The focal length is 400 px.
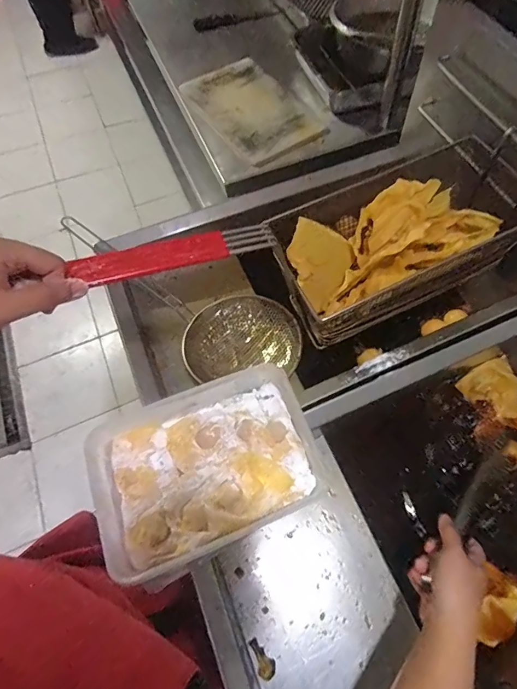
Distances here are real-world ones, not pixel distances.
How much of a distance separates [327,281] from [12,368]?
135.4 centimetres

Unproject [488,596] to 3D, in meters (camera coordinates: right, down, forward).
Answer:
(0.324, 0.351, 0.556)

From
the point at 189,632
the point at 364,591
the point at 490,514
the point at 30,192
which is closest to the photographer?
the point at 189,632

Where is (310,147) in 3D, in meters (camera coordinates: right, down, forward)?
(0.110, -0.412, 0.804)

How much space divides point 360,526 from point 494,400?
0.322 m

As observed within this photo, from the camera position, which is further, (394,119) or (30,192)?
(30,192)

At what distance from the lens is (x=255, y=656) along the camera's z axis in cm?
49.9

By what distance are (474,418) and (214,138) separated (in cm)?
73.1

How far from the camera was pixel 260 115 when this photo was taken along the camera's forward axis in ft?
2.709

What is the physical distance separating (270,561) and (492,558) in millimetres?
329

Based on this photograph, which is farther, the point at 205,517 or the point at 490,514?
the point at 490,514

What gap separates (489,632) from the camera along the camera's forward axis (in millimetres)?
541

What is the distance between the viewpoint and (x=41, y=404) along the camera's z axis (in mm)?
1501

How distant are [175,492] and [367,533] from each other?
0.270 metres

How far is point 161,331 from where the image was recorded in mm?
683

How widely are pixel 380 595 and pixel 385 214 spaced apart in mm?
504

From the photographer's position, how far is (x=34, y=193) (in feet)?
6.163

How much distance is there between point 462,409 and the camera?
25.88 inches

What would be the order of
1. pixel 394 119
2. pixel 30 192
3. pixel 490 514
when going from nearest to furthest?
pixel 490 514 < pixel 394 119 < pixel 30 192

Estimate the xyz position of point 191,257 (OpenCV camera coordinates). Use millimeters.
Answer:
(-59, -81, 371)

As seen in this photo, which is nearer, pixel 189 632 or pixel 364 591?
pixel 189 632

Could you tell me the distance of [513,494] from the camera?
606 millimetres

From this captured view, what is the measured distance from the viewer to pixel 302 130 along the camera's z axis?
79.3 cm
